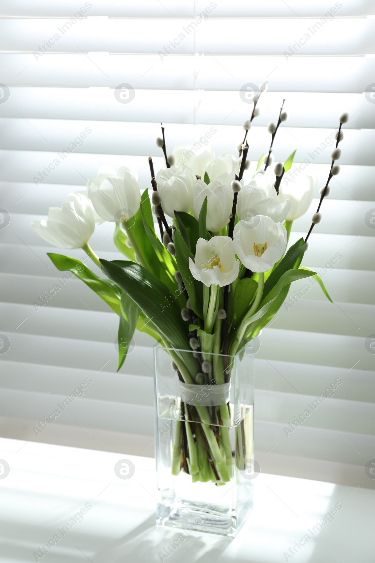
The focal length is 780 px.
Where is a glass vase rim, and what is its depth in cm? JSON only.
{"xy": [191, 351], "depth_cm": 84.7}
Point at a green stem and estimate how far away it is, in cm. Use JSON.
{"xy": [248, 315], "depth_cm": 82.9}
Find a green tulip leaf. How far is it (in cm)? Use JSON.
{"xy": [161, 256], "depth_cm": 87.2}
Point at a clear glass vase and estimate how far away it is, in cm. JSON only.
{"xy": [204, 442], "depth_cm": 87.2}
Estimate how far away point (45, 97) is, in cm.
109.1
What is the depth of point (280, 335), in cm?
104.6
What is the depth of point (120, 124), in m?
1.077
